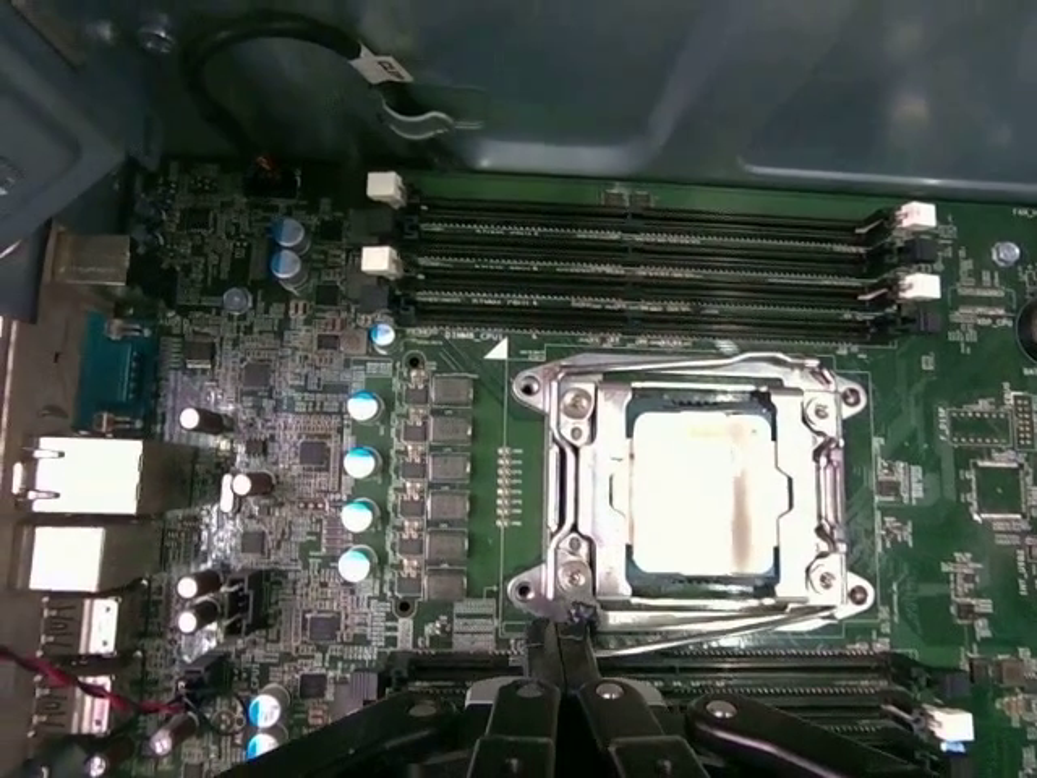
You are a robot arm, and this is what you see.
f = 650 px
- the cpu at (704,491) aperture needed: 44mm
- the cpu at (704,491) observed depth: 174mm
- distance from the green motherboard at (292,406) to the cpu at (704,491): 115mm
